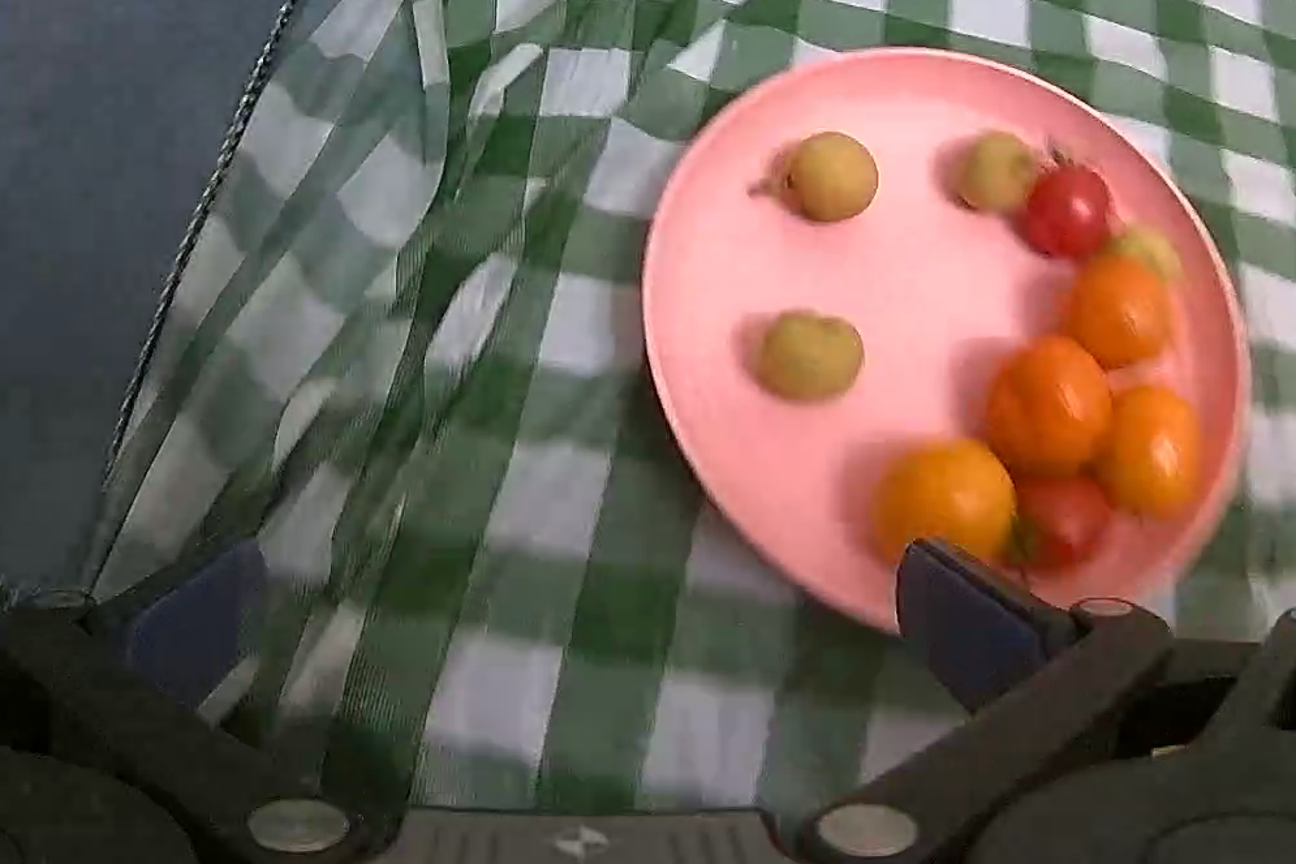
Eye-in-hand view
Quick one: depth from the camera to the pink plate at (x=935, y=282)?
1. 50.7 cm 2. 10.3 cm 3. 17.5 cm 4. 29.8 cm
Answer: 4
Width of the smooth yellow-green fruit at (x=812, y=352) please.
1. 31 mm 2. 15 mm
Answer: 1
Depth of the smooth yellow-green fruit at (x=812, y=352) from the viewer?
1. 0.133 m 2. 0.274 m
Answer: 2
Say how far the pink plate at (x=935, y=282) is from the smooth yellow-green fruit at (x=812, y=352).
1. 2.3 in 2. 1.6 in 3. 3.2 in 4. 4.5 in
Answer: 1
